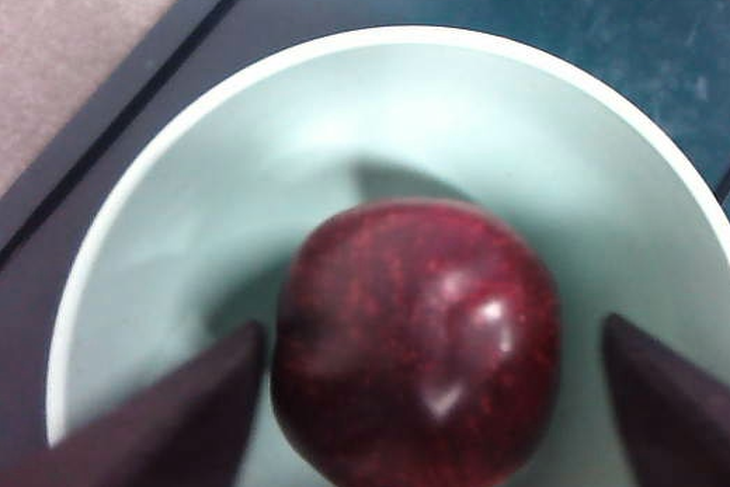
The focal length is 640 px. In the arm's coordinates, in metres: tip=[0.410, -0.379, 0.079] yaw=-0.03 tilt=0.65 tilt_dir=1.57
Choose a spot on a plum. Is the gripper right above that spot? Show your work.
Plum: at (419, 404)
Spot straight below the gripper: (441, 335)
Offset right in the image ≈ -0.004 m
Offset up in the image ≈ -0.012 m
Image right, in the arm's axes = (cos(yaw), sin(yaw)) = (cos(-0.03), sin(-0.03)) = (1.000, -0.030)
Image up, in the arm's axes = (-sin(yaw), cos(yaw)) = (0.030, 1.000)
Move = offset right * image right + offset up * image up = -0.004 * (1.000, -0.030) + (-0.012) * (0.030, 1.000) = (-0.004, -0.012) m
Target = tip + move = (0.410, -0.379) + (-0.004, -0.012) = (0.406, -0.391) m
Distance to move = sqrt((-0.004)^2 + (-0.012)^2) = 0.013 m
Lined up (within 0.02 m)? 0.013 < 0.02, so yes
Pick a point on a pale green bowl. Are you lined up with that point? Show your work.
Pale green bowl: at (399, 127)
Spot straight below the gripper: (441, 335)
Offset right in the image ≈ -0.010 m
Offset up in the image ≈ 0.049 m
Image right, in the arm's axes = (cos(yaw), sin(yaw)) = (cos(-0.03), sin(-0.03)) = (1.000, -0.030)
Image up, in the arm's axes = (-sin(yaw), cos(yaw)) = (0.030, 1.000)
Move = offset right * image right + offset up * image up = -0.010 * (1.000, -0.030) + 0.049 * (0.030, 1.000) = (-0.009, 0.049) m
Target = tip + move = (0.410, -0.379) + (-0.009, 0.049) = (0.401, -0.330) m
Distance to move = sqrt((-0.009)^2 + 0.049^2) = 0.050 m
Lined up (within 0.02 m)? 0.050 >= 0.02, so no
